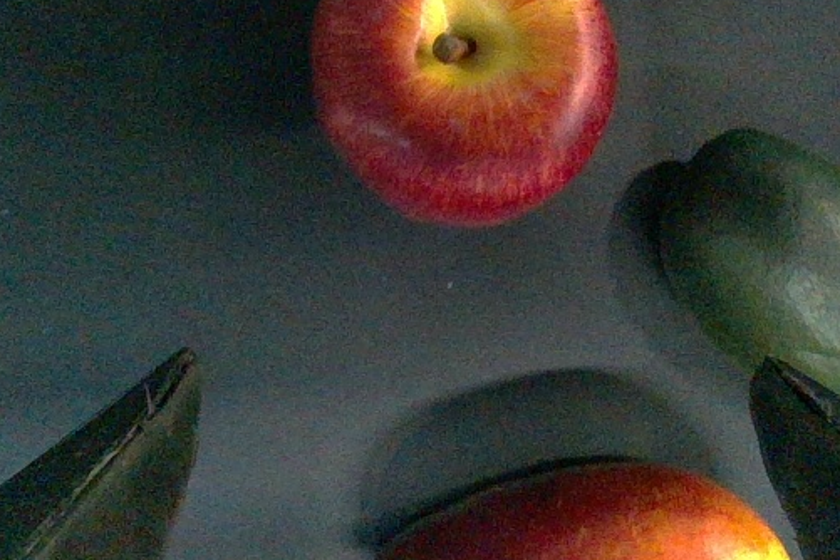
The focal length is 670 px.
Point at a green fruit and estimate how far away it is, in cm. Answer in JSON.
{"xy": [798, 264], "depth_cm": 17.5}
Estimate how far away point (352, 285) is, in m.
0.213
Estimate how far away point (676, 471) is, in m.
0.196
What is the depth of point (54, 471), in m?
0.071
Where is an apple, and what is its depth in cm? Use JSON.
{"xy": [463, 64], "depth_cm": 15.6}
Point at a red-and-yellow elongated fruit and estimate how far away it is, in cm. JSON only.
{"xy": [589, 547], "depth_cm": 17.5}
